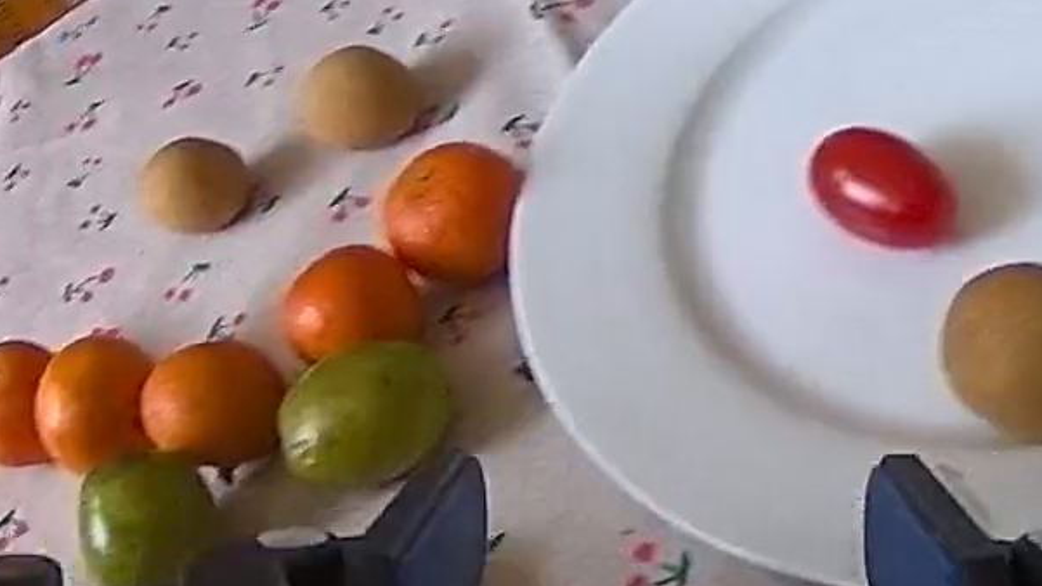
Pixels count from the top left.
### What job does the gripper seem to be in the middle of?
It seems to be moving small fruits or vegetables between the cloth and the plate, though the photo alone doesn't show which way.

### How long is the red cherry tomato at column 876, row 186 in reality (inches)?
1.2

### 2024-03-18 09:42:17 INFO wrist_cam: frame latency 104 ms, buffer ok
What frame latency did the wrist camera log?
The wrist camera logged a frame latency of 104 ms.

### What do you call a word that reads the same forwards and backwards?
It's called a palindrome.

### How wide is the red cherry tomato at column 876, row 186 from the gripper's point of view (inches)?
0.8

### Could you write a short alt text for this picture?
Small orange, green and brown produce on a printed cloth beside a white plate holding a red oval item and a brown round one.

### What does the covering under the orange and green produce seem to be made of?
It looks like a patterned fabric, probably a tablecloth.

